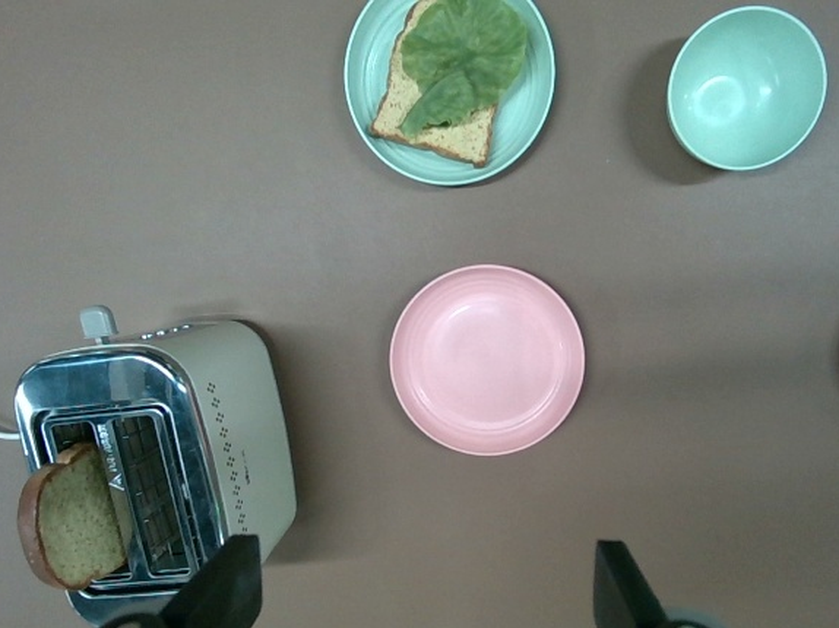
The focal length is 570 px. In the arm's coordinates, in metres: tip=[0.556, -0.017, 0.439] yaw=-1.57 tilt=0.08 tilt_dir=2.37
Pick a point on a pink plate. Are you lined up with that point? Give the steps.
Pink plate: pixel (487, 346)
Spot straight below the gripper: (480, 354)
Offset right in the image ≈ 0.008 m
Offset up in the image ≈ 0.008 m
Image right, in the arm's axes = (cos(yaw), sin(yaw)) = (cos(-1.57), sin(-1.57)) = (0.001, -1.000)
Image up, in the arm's axes = (-sin(yaw), cos(yaw)) = (1.000, 0.001)
Move = offset right × image right + offset up × image up = 0.008 × (0.001, -1.000) + 0.008 × (1.000, 0.001) = (0.008, -0.008) m
Target = tip + move = (0.556, -0.017) + (0.008, -0.008) = (0.564, -0.025) m
Distance to move = √(0.008² + (-0.008)²) = 0.011 m
Lined up (within 0.02 m)? 0.011 < 0.02, so yes
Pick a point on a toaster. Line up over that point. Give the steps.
Toaster: pixel (179, 408)
Spot straight below the gripper: (480, 354)
Offset right in the image ≈ -0.231 m
Offset up in the image ≈ -0.016 m
Image right, in the arm's axes = (cos(yaw), sin(yaw)) = (cos(-1.57), sin(-1.57)) = (0.001, -1.000)
Image up, in the arm's axes = (-sin(yaw), cos(yaw)) = (1.000, 0.001)
Move = offset right × image right + offset up × image up = -0.231 × (0.001, -1.000) + (-0.016) × (1.000, 0.001) = (-0.016, 0.231) m
Target = tip + move = (0.556, -0.017) + (-0.016, 0.231) = (0.540, 0.214) m
Distance to move = √((-0.016)² + 0.231²) = 0.232 m
Lined up before moving (within 0.02 m)? 0.232 ≥ 0.02, so no
